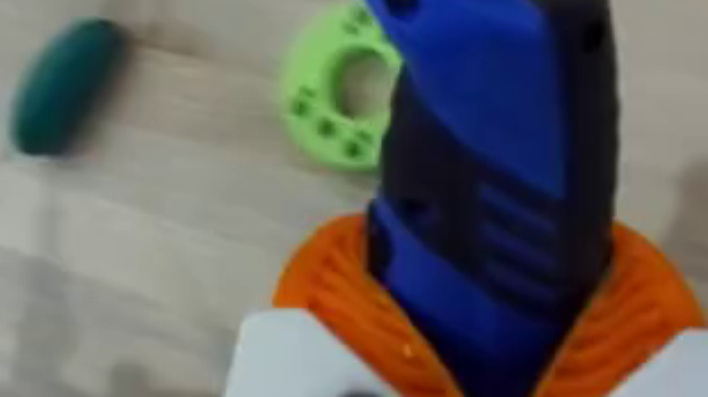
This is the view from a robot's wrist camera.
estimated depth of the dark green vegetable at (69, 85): 46.3 cm
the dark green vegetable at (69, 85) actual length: 8.9 cm
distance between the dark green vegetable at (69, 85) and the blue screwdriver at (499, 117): 39.5 cm
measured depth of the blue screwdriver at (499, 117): 14.3 cm
